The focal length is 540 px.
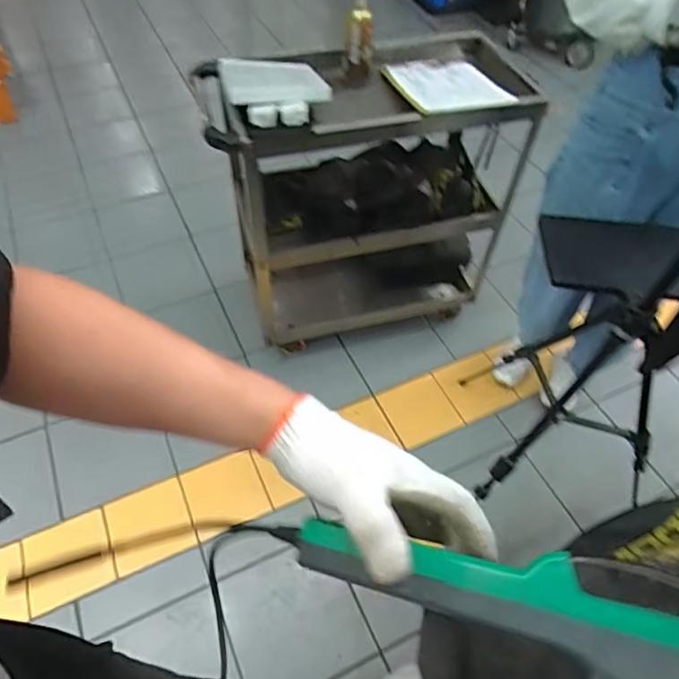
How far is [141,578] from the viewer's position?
1317 mm

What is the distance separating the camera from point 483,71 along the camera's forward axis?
153.6 cm

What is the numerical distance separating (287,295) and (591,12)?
118.9cm

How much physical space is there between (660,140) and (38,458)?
5.711ft

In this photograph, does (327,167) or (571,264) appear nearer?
(571,264)

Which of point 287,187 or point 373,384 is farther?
point 373,384

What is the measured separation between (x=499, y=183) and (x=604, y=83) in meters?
0.667

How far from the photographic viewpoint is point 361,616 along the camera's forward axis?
1271mm

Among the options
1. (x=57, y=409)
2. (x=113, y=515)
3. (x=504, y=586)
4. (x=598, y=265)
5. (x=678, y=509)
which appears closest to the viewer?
(x=504, y=586)

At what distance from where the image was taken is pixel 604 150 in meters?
1.056

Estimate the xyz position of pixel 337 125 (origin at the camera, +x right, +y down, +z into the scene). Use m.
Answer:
(-0.005, -0.441, 1.098)

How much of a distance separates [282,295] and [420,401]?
604 millimetres

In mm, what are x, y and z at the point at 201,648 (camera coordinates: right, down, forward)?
(-318, 713, 1234)

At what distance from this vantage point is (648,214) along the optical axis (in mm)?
1088

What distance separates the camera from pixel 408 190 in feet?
4.802

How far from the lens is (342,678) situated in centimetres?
121.9

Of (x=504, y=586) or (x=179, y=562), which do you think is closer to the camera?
(x=504, y=586)

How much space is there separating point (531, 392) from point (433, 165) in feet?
2.474

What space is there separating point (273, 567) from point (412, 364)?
80.3cm

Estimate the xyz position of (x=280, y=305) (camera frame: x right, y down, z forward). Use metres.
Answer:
(-0.213, -0.122, 1.933)

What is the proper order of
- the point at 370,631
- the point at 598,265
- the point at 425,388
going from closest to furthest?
the point at 598,265 → the point at 370,631 → the point at 425,388

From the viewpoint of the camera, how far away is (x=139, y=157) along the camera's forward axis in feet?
7.590

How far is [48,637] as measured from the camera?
505 millimetres
